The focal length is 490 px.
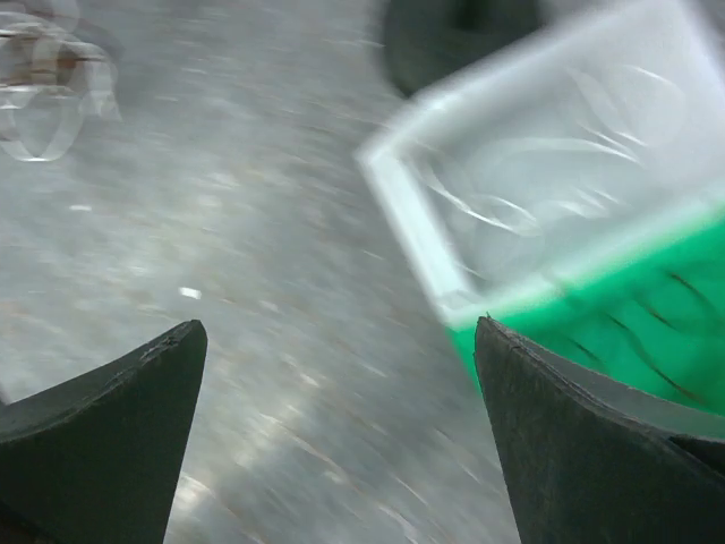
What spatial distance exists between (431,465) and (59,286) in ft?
0.93

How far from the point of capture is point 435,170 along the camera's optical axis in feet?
1.07

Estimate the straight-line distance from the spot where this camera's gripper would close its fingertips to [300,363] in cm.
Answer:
18.9

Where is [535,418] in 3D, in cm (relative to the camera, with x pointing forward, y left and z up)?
(10.6, -3.7, -3.1)

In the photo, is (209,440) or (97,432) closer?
(97,432)

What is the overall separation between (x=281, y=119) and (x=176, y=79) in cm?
7.9

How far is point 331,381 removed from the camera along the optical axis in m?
0.33

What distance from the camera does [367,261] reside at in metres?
0.33

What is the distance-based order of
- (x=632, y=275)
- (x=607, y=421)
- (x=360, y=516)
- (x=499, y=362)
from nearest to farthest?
(x=607, y=421), (x=499, y=362), (x=632, y=275), (x=360, y=516)

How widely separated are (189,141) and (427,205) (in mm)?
171

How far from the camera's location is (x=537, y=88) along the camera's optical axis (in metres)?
0.31

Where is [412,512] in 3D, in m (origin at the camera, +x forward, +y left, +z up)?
(0.329, -0.034, -0.162)

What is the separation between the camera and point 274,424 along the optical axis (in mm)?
330

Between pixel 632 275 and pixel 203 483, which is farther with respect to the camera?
pixel 203 483

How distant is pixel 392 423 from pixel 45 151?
1.002ft

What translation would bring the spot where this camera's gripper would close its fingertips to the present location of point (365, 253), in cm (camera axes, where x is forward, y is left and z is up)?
(18.2, -0.9, 3.0)

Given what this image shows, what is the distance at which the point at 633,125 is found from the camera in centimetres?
30.6

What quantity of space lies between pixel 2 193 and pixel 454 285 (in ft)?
1.04

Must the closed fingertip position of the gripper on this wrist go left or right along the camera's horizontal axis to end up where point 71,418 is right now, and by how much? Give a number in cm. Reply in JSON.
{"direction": "left", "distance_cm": 3.9}

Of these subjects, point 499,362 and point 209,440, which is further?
point 209,440

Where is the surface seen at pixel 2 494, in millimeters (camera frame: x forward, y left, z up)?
(60, 46, -28)

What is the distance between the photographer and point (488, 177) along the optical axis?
32.6 cm

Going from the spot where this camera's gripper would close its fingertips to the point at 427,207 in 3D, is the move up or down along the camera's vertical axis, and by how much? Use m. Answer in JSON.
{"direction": "up", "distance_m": 0.055}

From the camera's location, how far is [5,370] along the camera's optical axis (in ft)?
1.08

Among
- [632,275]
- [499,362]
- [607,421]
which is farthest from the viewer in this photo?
[632,275]

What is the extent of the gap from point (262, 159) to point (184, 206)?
6.3cm

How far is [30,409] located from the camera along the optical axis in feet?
0.26
